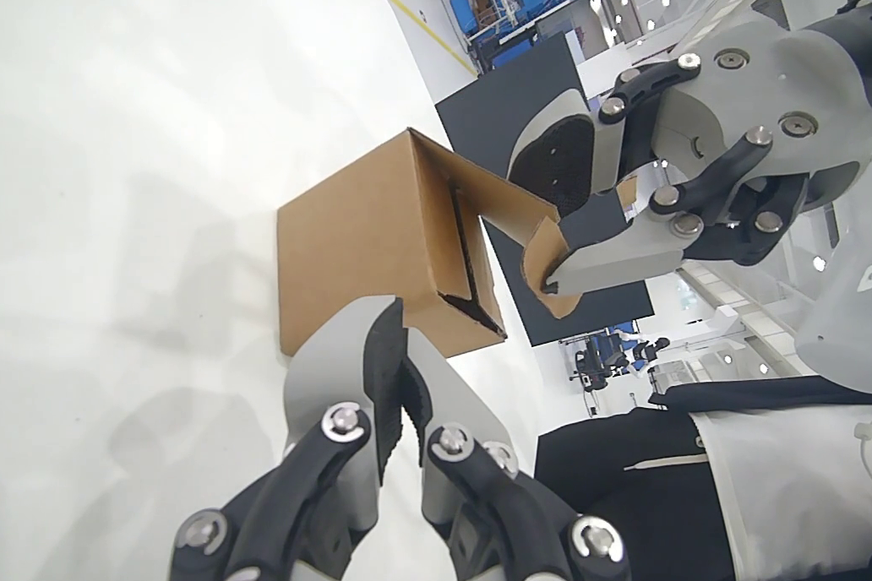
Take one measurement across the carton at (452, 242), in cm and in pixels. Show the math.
True span ≈ 13.5 cm
Edge pixels: (277, 242), (566, 242)
Span in pixels = 566 − 277 = 289 px
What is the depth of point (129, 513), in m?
0.115
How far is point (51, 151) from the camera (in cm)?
12.5
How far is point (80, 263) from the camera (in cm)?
12.4
